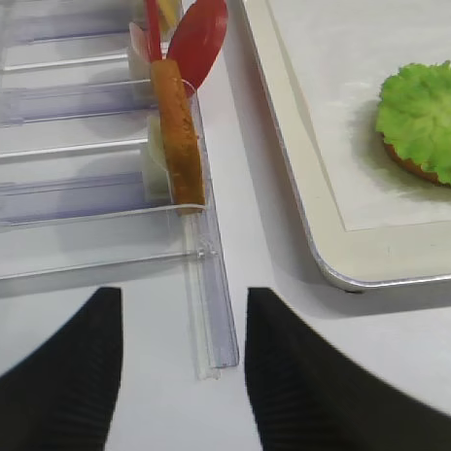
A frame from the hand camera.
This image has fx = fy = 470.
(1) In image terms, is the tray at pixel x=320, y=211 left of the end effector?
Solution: No.
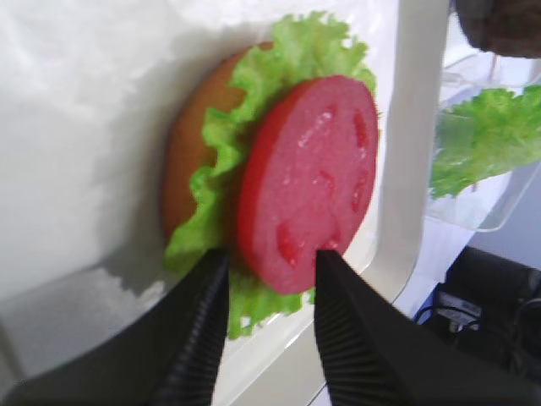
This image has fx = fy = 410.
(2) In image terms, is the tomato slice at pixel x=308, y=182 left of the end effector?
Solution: No.
